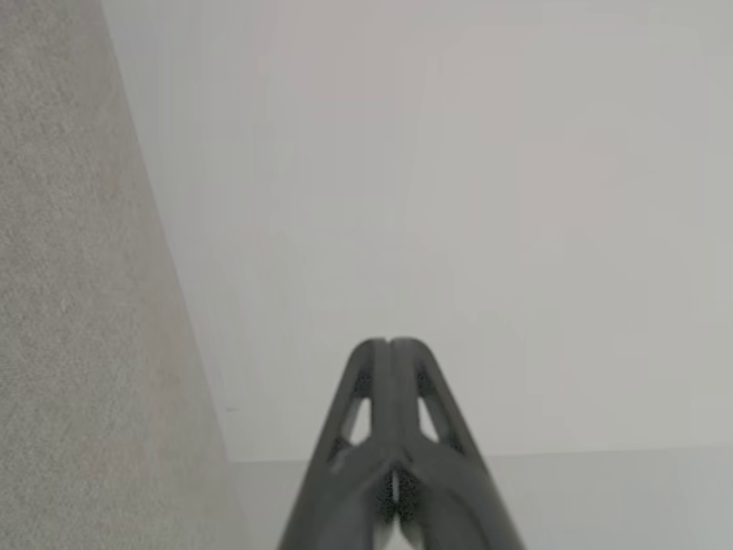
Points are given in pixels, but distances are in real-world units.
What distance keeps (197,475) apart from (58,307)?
0.247 meters

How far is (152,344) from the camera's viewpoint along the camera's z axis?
0.409 metres

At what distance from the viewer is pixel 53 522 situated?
0.282 m

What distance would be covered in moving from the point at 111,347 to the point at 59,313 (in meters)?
0.055

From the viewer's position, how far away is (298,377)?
2.522ft

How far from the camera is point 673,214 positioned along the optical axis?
1.930 feet

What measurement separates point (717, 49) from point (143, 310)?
468mm

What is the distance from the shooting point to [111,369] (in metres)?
0.343

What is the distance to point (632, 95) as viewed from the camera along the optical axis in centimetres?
53.2

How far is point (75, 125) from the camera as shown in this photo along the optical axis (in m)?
0.317

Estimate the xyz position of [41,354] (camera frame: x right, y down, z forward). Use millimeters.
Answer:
(-135, 33, 276)

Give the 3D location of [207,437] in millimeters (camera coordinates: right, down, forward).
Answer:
(-129, 131, 537)

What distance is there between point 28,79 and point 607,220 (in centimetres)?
49.1

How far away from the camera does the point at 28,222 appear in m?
0.270

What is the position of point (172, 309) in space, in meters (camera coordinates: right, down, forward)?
(-0.134, 0.023, 0.454)

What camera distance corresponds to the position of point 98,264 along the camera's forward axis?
0.336 meters

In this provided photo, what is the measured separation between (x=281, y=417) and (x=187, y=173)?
1.115ft

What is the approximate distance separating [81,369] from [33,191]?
3.40 inches
